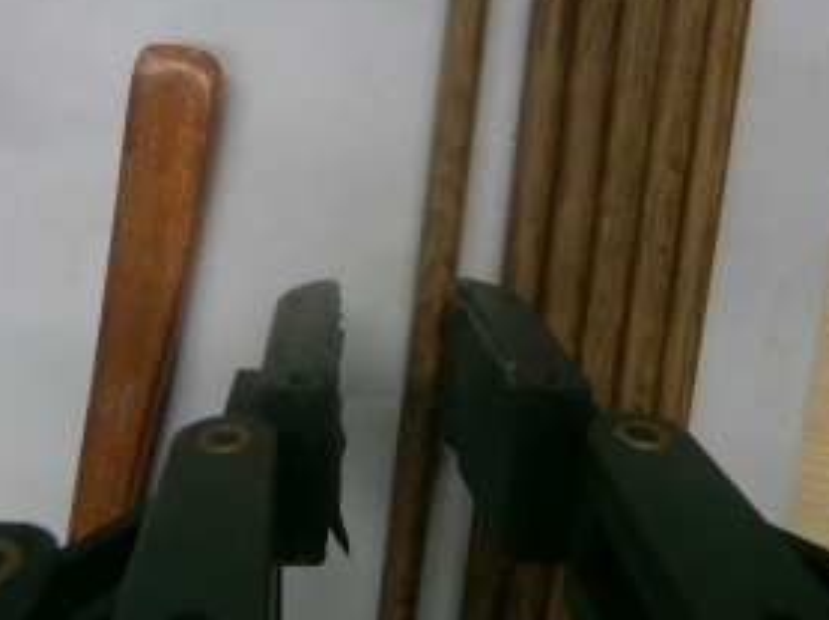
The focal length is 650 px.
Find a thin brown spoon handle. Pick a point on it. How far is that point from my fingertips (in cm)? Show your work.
Where the fingertips would meet: at (388, 328), depth ≈ 11.2 cm
Thin brown spoon handle: at (177, 76), depth ≈ 11.3 cm
Forward = object depth − fingertip depth = 11.3 − 11.2 = 0.1 cm
Right of the fingertips ≈ -3.7 cm
Down from the fingertips ≈ -4.4 cm
Distance = √(forward² + right² + down²) = √(0.1² + (-3.7)² + (-4.4)²) = 5.7 cm
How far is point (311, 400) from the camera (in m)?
0.07
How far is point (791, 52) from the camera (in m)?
0.11
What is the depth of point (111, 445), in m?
0.11
